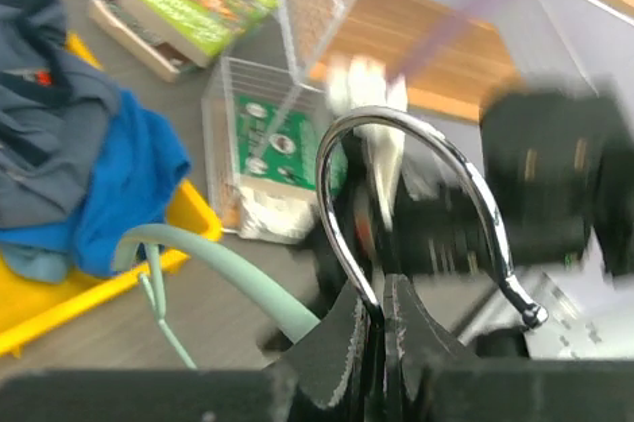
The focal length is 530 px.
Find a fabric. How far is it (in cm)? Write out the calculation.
Pixel: (140, 169)
Endpoints: (44, 250), (173, 132)
Span in pixels = sqrt((173 - 44)^2 + (250 - 132)^2) = 175 px
Actual span ≈ 15.6 cm
Distance = focal length * actual span / span in pixels = 530 * 15.6 / 175 = 47.2 cm
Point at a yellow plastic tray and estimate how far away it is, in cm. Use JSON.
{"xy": [8, 310], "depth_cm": 44.7}
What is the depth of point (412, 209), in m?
0.316
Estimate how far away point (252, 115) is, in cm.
66.0
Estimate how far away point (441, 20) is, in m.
0.607
